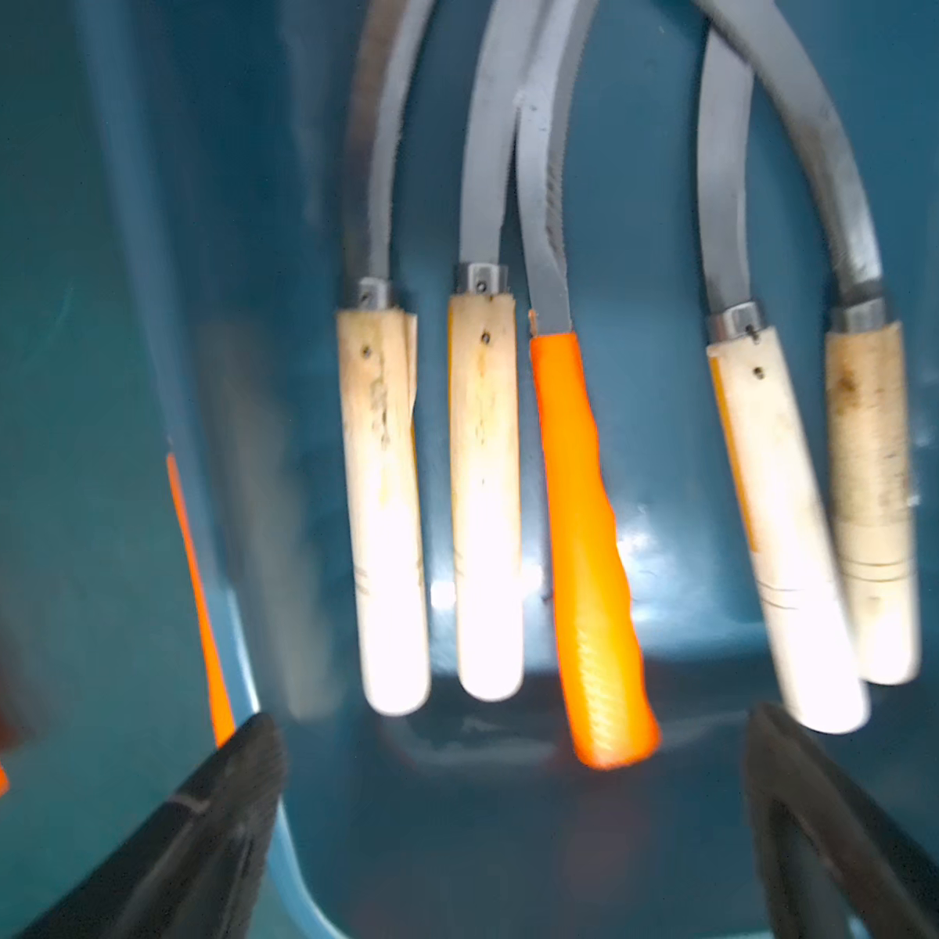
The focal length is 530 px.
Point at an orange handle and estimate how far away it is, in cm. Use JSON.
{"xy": [612, 718], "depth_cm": 18.6}
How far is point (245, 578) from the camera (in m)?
0.128
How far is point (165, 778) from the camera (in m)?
0.212
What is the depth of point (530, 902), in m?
0.163
